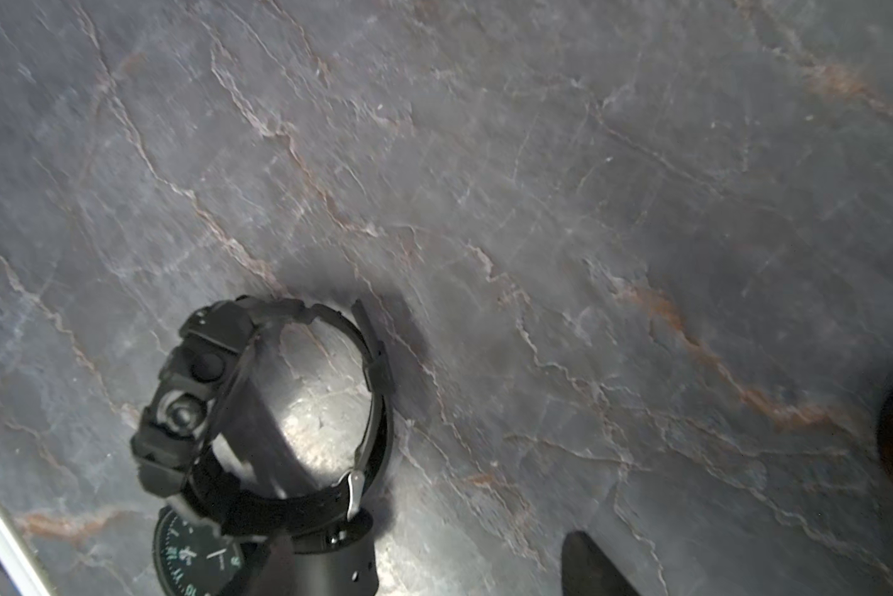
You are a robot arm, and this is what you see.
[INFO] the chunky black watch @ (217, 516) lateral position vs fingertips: Left: 2.5 inches.
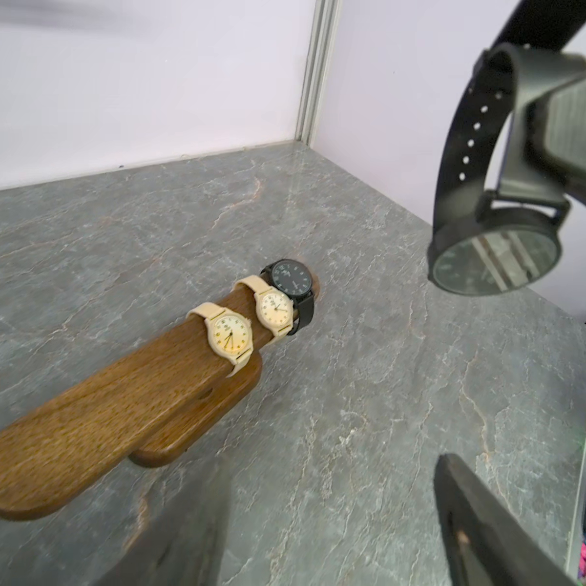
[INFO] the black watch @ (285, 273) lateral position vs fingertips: Left: 1.5 inches.
